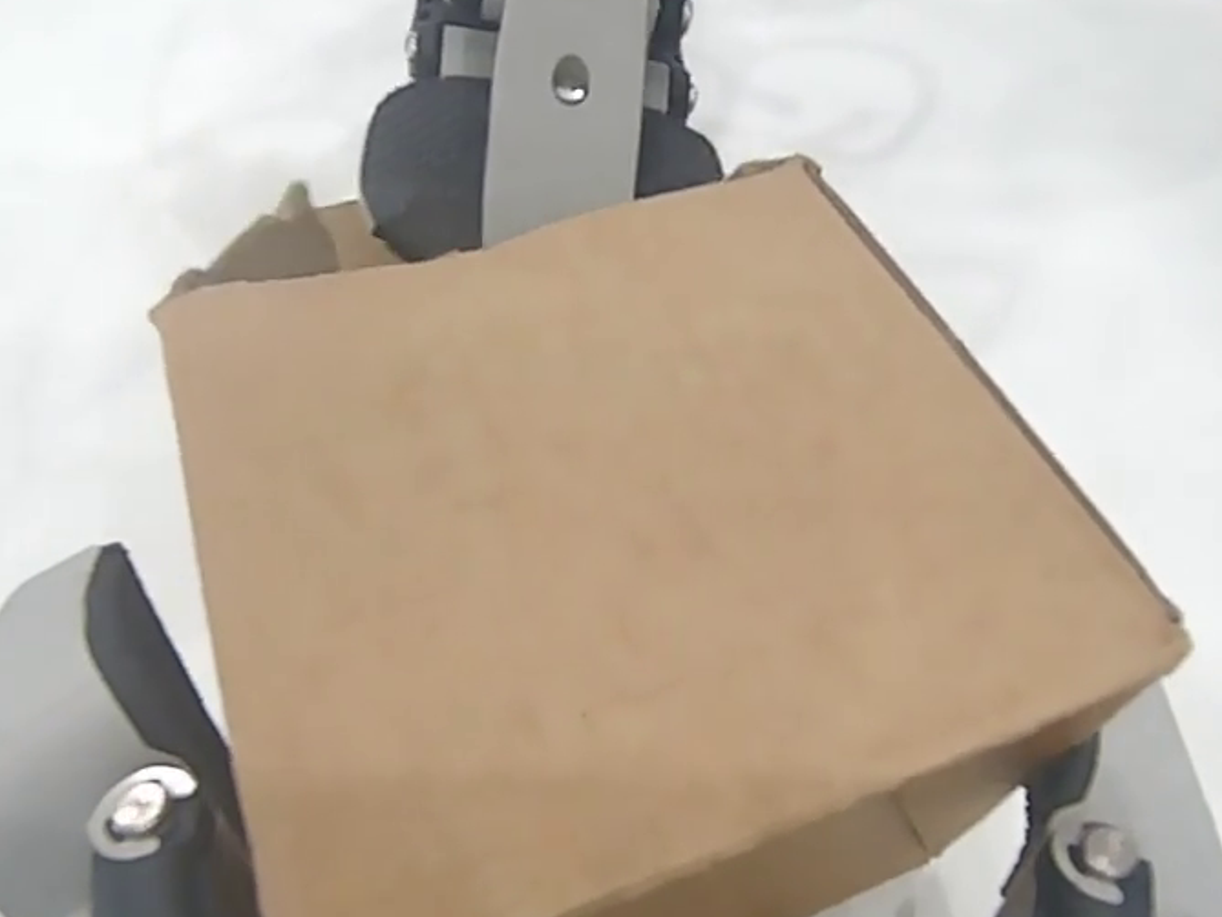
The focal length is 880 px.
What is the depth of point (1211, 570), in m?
0.18
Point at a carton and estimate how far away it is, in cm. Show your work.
Location: (653, 543)
Opposite edges: (223, 703), (1091, 507)
Apparent size = √((1091 − 223)² + (703 − 507)²) = 890 px
True size ≈ 8.5 cm
Distance from the camera = focal length × true size / apparent size = 880 × 8.5 / 890 = 8.4 cm
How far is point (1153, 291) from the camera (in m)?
0.22
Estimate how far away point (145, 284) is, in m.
0.22
